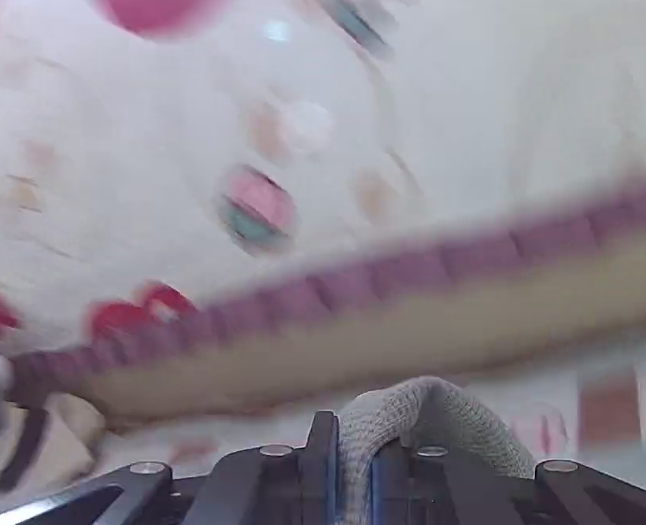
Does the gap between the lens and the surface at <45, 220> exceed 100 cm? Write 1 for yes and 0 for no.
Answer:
0
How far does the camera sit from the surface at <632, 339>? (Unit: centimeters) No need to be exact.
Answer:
About 40 cm
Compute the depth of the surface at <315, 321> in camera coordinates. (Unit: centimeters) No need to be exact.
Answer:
About 52 cm
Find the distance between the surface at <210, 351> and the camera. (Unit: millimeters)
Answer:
About 591 mm
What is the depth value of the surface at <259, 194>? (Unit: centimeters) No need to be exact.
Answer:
About 47 cm
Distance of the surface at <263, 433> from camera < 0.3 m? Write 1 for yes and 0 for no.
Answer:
0
